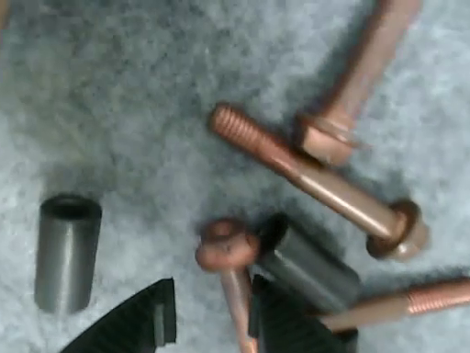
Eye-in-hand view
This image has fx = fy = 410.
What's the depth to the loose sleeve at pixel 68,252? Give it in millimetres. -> The camera is 122 mm from the loose sleeve at pixel 68,252.
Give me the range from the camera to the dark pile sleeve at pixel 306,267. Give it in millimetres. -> Its depth is about 127 mm.
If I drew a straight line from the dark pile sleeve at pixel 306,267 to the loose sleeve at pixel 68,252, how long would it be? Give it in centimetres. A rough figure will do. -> That's roughly 7 cm.
